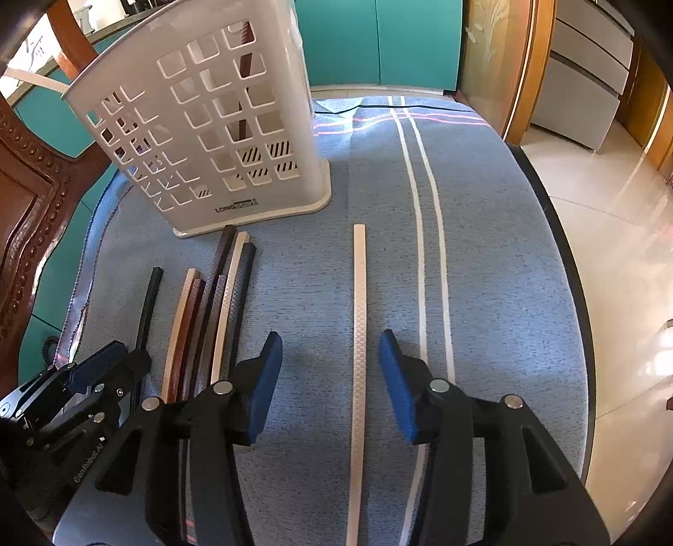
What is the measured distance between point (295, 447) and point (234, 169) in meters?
0.156

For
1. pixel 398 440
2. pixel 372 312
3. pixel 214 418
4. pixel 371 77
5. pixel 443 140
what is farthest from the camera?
pixel 371 77

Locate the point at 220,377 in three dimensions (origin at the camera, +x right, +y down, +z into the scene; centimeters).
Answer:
(-6.2, 5.7, 12.5)

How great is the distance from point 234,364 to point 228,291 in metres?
0.044

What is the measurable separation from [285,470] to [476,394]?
100 mm

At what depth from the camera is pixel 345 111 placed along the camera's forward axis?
0.748 ft

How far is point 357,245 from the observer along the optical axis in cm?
15.1

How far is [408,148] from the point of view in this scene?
0.181 meters

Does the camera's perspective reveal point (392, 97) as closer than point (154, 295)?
No

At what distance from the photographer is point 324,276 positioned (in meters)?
0.148

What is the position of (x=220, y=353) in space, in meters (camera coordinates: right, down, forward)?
(-0.063, 0.045, 0.131)

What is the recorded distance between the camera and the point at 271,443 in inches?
4.20

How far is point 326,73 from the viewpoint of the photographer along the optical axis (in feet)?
3.557

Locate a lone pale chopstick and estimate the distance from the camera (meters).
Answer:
(359,294), 0.136 meters

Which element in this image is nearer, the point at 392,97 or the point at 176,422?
the point at 176,422

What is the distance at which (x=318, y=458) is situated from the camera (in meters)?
0.101

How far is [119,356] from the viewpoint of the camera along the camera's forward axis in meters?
0.130

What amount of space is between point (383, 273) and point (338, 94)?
1379 millimetres
